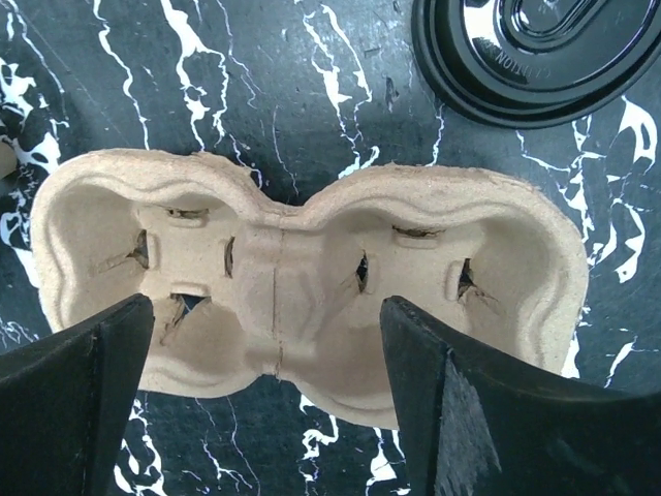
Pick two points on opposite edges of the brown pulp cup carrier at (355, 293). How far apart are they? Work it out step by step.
Real size ≈ 21.3 cm
Edge pixels: (39, 276), (581, 306)
Apparent size = √((581 − 39)² + (306 − 276)²) = 543 px
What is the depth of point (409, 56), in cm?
18.9
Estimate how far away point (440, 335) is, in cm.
10.4
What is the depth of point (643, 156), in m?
0.185
